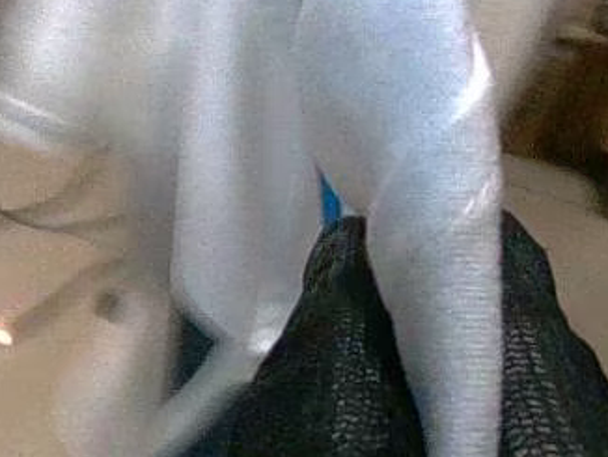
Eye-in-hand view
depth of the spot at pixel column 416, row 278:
6 centimeters
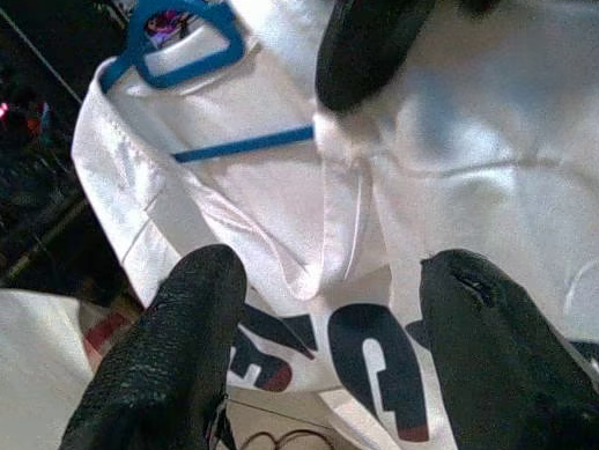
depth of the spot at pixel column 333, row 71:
18 centimeters
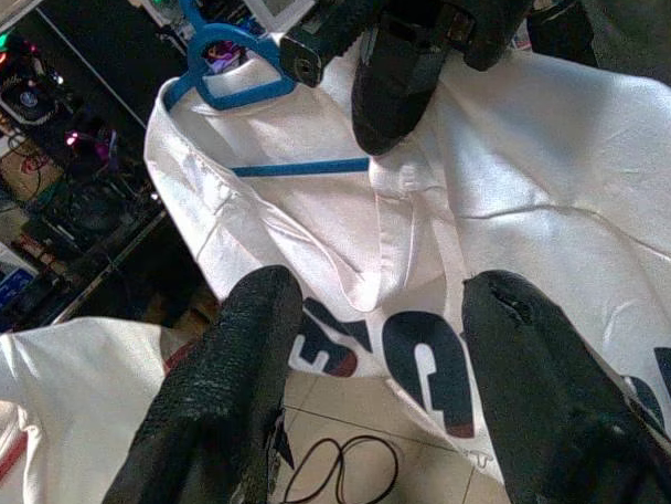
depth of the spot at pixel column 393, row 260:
28 centimeters
